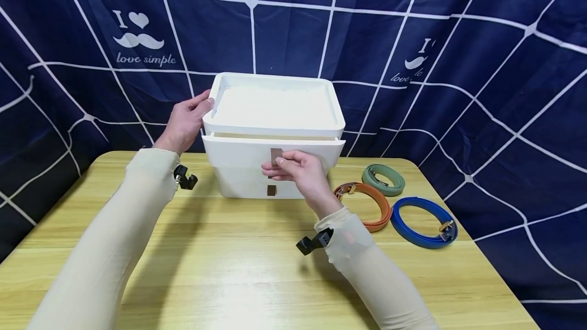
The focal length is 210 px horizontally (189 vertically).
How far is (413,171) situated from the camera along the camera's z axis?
729 mm

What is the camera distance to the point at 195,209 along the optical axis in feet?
1.712

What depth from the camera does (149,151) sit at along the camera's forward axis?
33.3cm

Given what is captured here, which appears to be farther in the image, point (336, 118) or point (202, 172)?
point (202, 172)

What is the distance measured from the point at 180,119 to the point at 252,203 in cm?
28.9

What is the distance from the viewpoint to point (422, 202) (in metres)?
0.572

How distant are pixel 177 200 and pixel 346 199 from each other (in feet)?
1.457

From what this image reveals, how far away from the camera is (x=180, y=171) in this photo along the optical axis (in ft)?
1.208

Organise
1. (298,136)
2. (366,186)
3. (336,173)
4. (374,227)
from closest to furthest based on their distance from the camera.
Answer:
1. (298,136)
2. (374,227)
3. (366,186)
4. (336,173)

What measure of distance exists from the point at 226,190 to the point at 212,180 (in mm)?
96

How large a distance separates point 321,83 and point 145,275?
585mm

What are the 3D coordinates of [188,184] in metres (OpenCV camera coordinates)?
(-0.182, 0.040, 0.396)

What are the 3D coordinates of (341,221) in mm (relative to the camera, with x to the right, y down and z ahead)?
(84, 98, 328)

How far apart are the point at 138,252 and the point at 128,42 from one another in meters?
0.455

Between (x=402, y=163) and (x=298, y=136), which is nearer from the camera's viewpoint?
(x=298, y=136)

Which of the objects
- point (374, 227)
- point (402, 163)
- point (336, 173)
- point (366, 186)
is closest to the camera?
point (374, 227)

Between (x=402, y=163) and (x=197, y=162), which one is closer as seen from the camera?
(x=197, y=162)

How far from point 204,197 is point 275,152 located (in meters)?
0.276

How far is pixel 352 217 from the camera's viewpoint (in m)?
0.334

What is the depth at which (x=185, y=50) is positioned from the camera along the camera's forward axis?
458 millimetres

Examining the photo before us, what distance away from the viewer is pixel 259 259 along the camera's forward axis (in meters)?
0.447

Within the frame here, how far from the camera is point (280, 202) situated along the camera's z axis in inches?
22.41

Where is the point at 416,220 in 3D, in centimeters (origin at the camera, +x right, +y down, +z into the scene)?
(33.7, 16.2, 55.5)
